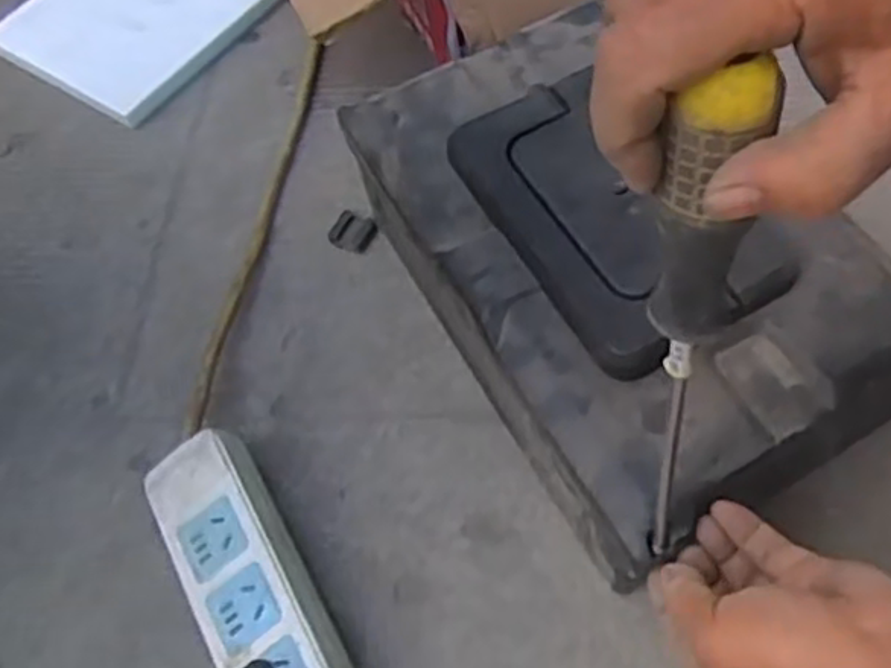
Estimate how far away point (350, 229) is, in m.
0.631
